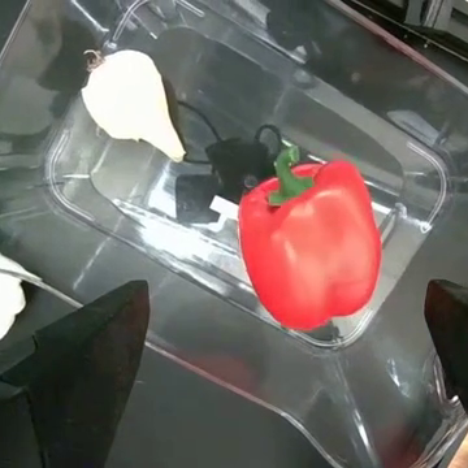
Question: Please find the distance between the white garlic and the gripper's fingertips. I need it in cm. A rough figure will do. Tell me briefly.
Answer: It measures 17 cm.

Question: Distance of the red pepper from the gripper fingertips (cm)? A rough figure will do. Tell me briefly.
Answer: 9 cm.

